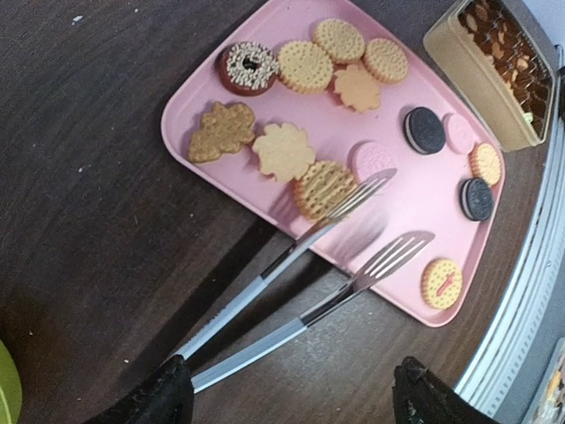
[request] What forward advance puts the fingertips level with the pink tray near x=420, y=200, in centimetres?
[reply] 17.5
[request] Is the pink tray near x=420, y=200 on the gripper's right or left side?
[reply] right
